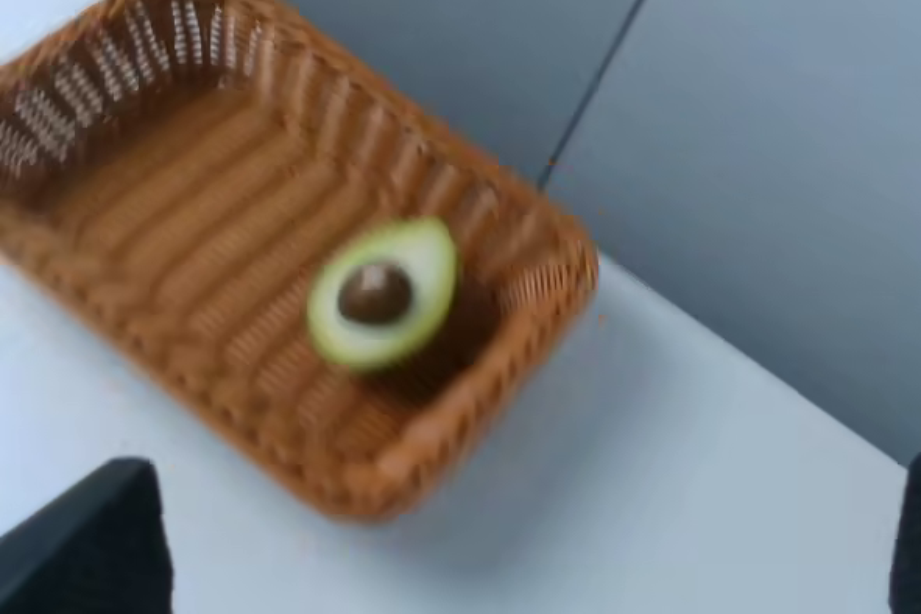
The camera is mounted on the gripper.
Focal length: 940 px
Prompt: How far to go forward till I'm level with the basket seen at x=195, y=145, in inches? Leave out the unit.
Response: 16.1

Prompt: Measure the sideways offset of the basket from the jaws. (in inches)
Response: 6.7 left

